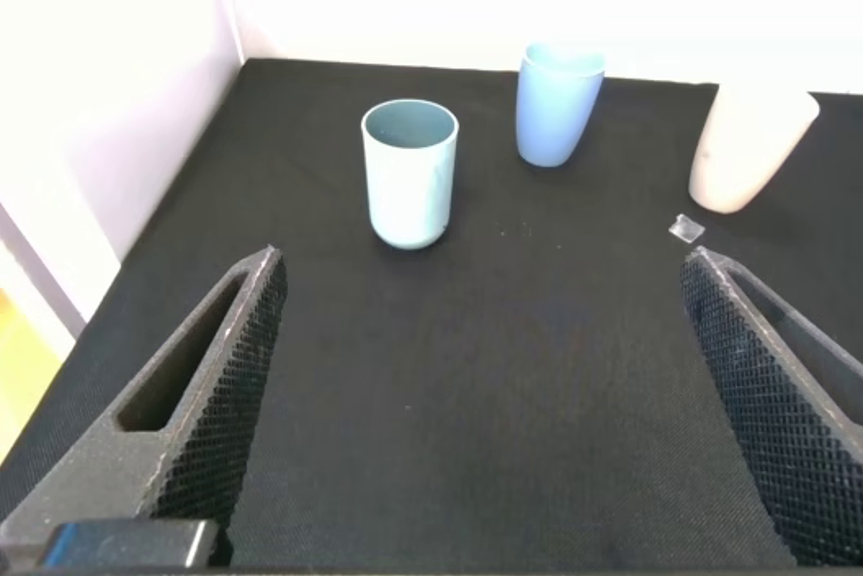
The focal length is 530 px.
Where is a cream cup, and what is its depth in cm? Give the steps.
Pixel: (751, 148)
Opposite edges: (703, 129), (784, 159)
Span in the image = √((784 − 703)² + (159 − 129)²) = 86 px
True span ≈ 6.9 cm
Depth = focal length × true span / span in the image = 530 × 6.9 / 86 = 42.5 cm
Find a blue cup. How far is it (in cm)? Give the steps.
Pixel: (556, 103)
Opposite edges: (548, 166), (566, 42)
Span in the image = √((566 − 548)² + (166 − 42)²) = 125 px
True span ≈ 11.3 cm
Depth = focal length × true span / span in the image = 530 × 11.3 / 125 = 47.9 cm
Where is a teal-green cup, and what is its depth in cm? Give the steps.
Pixel: (411, 172)
Opposite edges: (410, 99), (410, 249)
Span in the image = 249 − 99 = 150 px
True span ≈ 11.7 cm
Depth = focal length × true span / span in the image = 530 × 11.7 / 150 = 41.3 cm
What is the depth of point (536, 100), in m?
0.478
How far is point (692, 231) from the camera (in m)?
0.467
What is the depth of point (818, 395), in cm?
8.2
